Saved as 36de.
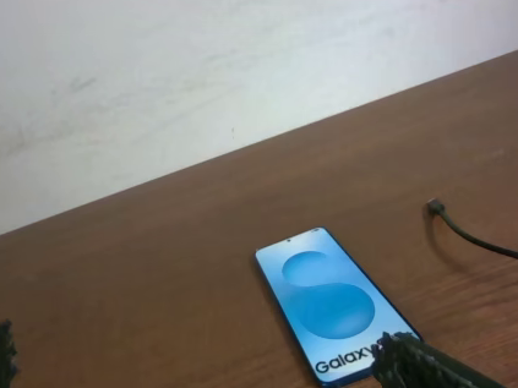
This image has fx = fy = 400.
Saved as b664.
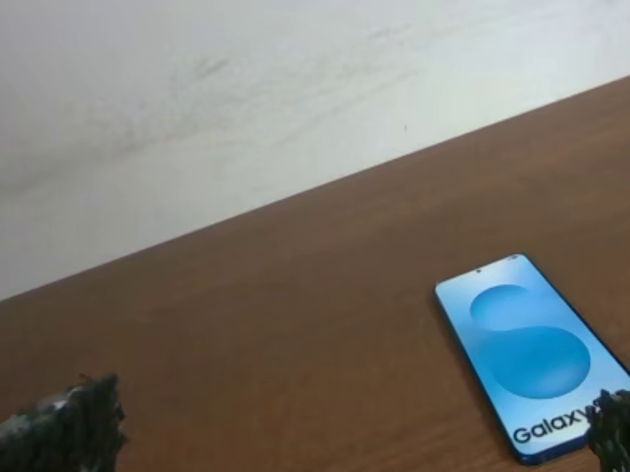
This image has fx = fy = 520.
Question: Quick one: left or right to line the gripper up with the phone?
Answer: right

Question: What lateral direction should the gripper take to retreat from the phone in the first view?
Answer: left

